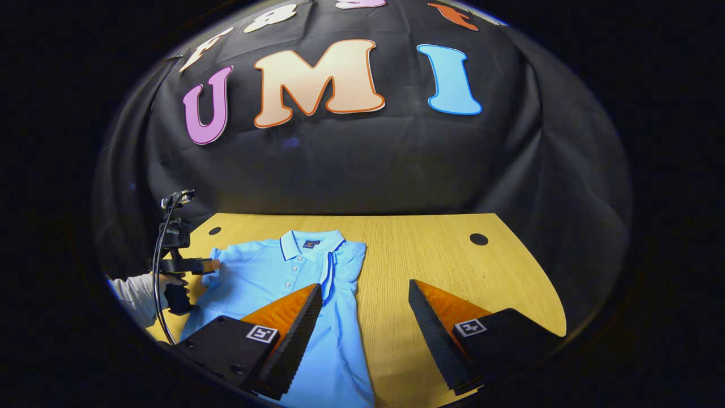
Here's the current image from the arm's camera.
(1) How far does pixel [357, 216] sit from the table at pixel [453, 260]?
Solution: A string stretched from the table at pixel [453, 260] to pixel [357, 216] would measure 31.7 centimetres.
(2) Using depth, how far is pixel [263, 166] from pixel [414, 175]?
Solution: In the real scene, pixel [263, 166] and pixel [414, 175] are separated by 44.7 centimetres, point to point.
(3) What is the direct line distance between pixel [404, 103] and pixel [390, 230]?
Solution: The Euclidean distance from pixel [404, 103] to pixel [390, 230] measures 38.2 centimetres.
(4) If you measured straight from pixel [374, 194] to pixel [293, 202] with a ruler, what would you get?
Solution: A string stretched from pixel [374, 194] to pixel [293, 202] would measure 25.5 centimetres.
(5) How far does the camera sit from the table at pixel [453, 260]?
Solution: The estimated depth of the table at pixel [453, 260] from the camera is 35.9 centimetres.
